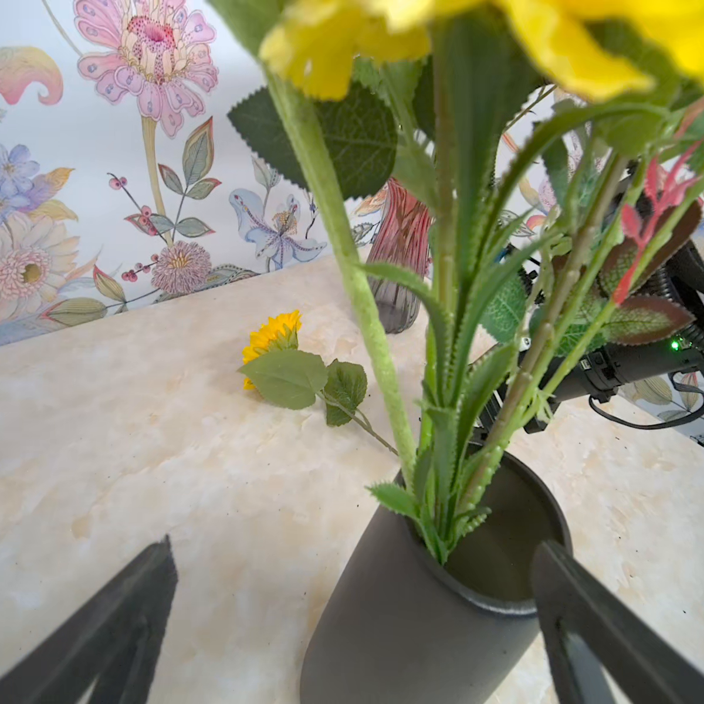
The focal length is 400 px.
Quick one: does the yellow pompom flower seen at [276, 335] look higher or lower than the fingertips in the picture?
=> Higher.
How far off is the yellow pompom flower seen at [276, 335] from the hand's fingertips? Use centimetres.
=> Approximately 37.4cm.
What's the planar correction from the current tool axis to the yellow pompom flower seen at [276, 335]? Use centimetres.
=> Left 9.0cm, down 11.0cm.
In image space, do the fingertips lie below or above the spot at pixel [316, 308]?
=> Below.
